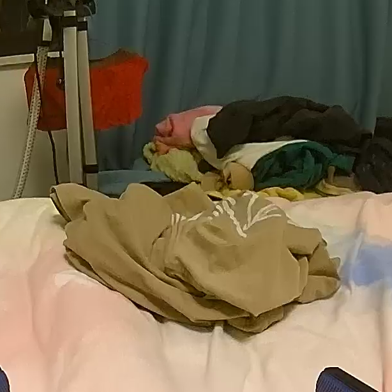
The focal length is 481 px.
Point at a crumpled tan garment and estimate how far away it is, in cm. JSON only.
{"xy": [205, 259], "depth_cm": 45.2}
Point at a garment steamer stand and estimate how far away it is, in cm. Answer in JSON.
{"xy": [73, 94], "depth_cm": 106.8}
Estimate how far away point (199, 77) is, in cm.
159.5
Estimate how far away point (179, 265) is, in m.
0.445
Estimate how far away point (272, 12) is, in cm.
150.7
